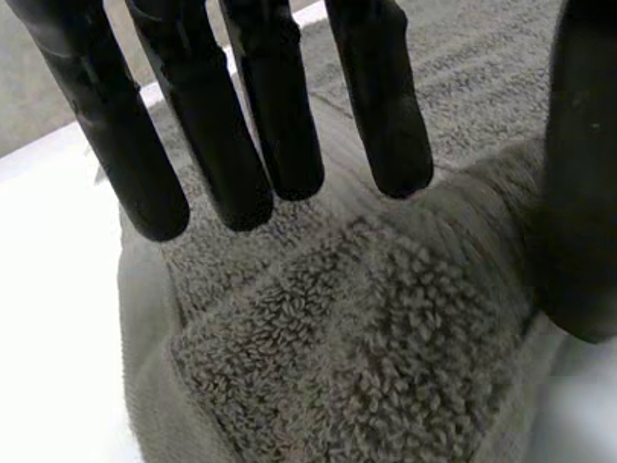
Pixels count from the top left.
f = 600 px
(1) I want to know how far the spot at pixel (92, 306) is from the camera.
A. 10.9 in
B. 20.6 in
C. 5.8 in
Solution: A.
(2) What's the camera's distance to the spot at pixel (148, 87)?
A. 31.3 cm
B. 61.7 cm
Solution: B.
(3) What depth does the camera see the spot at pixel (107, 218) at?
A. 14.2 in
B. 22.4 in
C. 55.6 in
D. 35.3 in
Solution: A.
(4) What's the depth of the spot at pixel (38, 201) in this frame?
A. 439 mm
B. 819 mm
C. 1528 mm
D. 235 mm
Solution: A.
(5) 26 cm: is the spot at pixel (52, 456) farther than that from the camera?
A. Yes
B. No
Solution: B.
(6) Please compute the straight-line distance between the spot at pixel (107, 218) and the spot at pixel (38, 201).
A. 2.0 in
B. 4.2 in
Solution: B.
